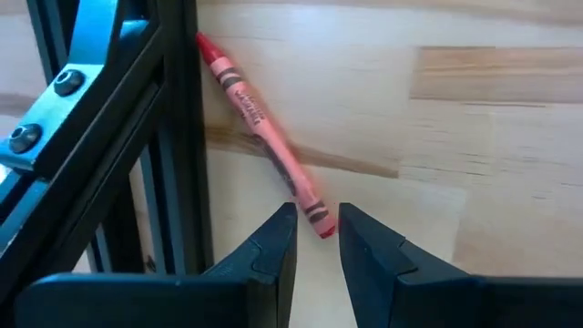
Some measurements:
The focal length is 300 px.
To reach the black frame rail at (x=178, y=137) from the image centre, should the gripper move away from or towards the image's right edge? away from
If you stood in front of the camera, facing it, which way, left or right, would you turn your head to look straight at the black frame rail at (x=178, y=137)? right
